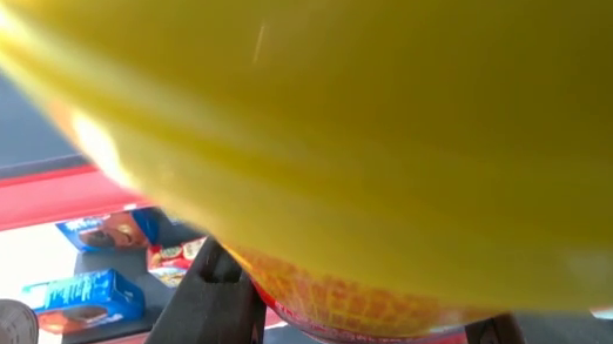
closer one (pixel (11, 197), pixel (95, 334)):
pixel (11, 197)
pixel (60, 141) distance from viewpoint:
0.29 meters
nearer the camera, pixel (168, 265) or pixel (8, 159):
pixel (8, 159)
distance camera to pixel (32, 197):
0.29 meters
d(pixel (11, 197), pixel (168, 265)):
0.29 meters
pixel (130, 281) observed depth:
0.58 meters
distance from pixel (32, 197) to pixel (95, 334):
0.37 meters
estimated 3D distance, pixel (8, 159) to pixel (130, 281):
0.35 meters
